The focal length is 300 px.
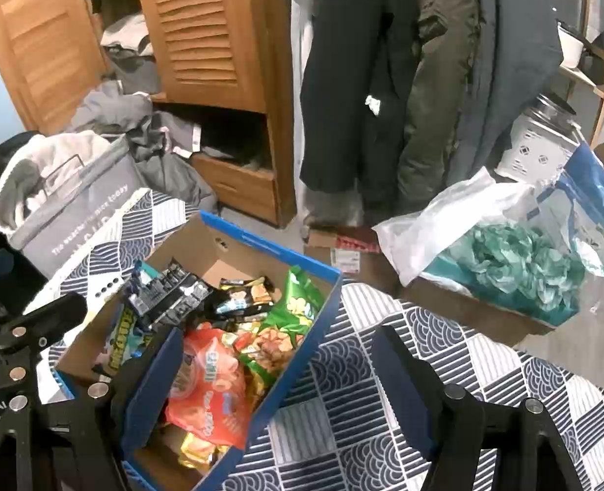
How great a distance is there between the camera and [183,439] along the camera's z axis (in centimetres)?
30.3

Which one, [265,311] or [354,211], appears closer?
[265,311]

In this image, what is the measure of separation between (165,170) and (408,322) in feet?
2.805

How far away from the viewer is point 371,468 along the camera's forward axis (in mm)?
279

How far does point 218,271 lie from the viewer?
0.475 meters

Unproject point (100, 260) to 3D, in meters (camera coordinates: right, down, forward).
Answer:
(-0.388, 0.028, 0.494)

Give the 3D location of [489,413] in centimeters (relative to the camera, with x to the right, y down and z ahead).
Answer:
(5.6, 4.8, 6.6)

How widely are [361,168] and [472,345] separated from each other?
390 mm

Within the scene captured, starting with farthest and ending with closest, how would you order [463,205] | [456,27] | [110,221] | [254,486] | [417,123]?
[110,221], [463,205], [417,123], [456,27], [254,486]

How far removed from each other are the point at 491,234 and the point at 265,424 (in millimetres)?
441

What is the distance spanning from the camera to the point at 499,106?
362mm

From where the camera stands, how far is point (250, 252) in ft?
1.339

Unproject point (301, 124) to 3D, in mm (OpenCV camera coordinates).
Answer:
(1, -273, 647)

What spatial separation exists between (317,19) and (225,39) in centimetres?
25.5

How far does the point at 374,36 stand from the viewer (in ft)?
1.350

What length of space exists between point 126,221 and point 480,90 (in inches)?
27.42

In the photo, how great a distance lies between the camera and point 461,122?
0.409m

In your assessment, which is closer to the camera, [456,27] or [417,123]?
[456,27]

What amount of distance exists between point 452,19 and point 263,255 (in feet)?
1.421

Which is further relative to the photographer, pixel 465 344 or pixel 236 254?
pixel 236 254

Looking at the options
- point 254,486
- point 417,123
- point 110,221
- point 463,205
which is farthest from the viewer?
point 110,221

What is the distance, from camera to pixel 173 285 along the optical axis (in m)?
0.333

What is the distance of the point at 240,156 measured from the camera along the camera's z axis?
3.521 ft
